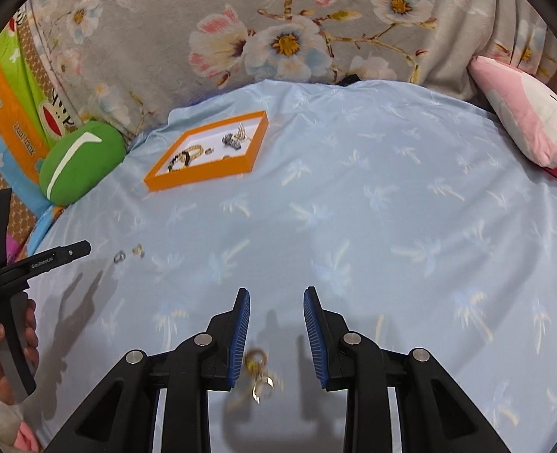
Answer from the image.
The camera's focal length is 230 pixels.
[request] The surface at x=384, y=365 nearer to the lens than the surface at x=467, y=167?
[reply] Yep.
[request] Work out how far the surface at x=101, y=183 is from the surface at x=241, y=216. Tell me briefly.
[reply] The distance is about 56.1 centimeters.
[request] Estimate the camera's range to the surface at x=101, y=183. Tell me briefly.
[reply] Estimated at 53.1 centimeters.
